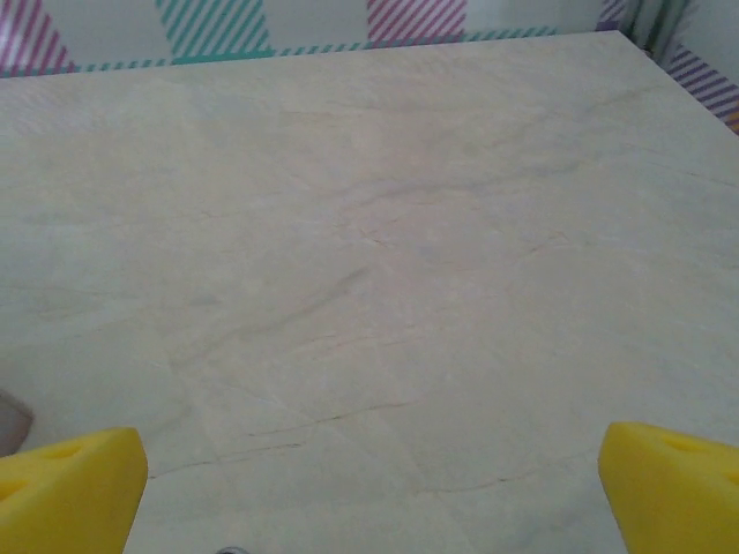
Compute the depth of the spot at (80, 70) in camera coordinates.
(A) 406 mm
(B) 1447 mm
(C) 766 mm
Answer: A
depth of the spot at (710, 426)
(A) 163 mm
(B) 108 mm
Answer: A
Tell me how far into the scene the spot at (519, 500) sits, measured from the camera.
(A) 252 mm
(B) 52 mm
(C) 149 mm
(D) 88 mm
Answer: C
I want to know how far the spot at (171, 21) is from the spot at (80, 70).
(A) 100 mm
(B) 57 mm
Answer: A
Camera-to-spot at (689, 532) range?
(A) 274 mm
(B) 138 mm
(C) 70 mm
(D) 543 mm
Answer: C
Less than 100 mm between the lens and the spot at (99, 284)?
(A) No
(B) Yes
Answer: A
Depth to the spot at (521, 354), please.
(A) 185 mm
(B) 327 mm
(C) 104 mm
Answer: A
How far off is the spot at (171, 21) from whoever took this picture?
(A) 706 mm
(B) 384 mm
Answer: B
